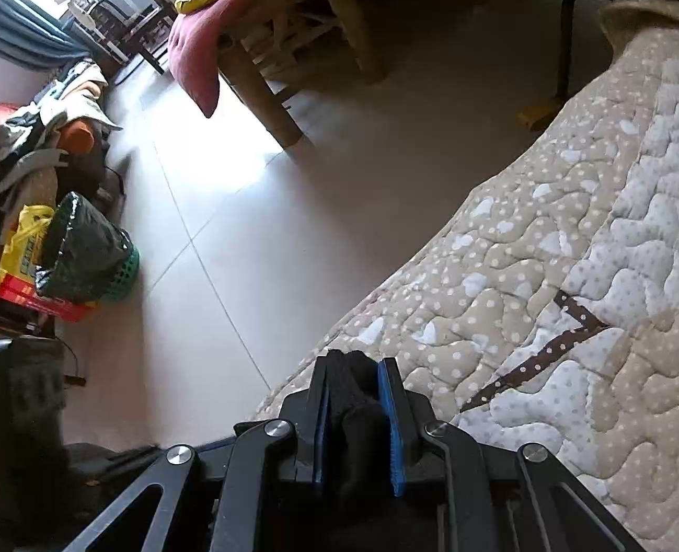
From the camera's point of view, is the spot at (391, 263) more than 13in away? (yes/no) yes
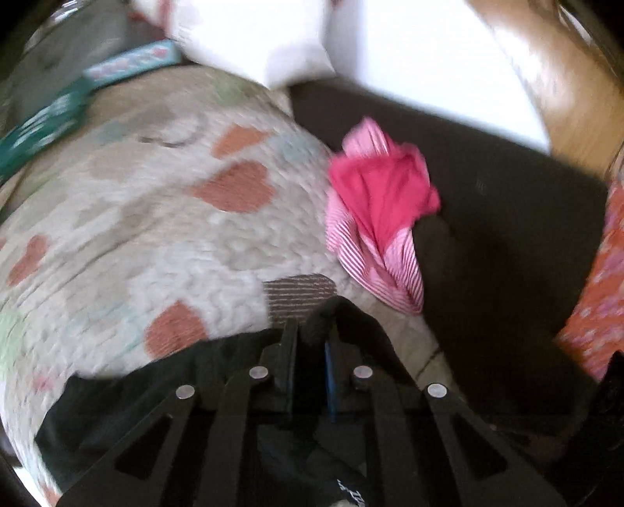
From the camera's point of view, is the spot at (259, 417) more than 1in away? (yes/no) yes
